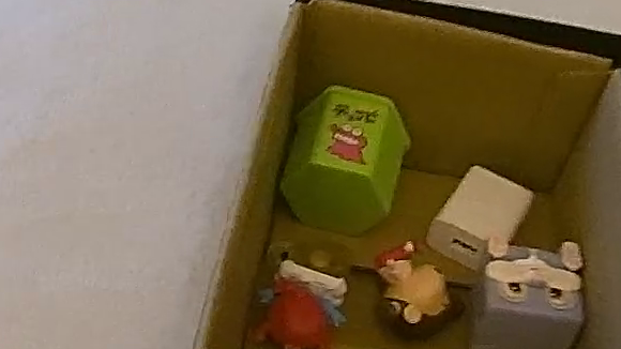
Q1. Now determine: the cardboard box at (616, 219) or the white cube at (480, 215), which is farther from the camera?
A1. white cube

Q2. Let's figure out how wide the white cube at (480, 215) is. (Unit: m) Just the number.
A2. 0.04

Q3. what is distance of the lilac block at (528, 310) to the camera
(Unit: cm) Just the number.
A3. 32

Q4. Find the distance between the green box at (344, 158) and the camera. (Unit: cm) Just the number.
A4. 34

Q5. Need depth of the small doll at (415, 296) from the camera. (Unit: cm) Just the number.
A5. 33

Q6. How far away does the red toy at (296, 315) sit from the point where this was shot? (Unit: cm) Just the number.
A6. 32

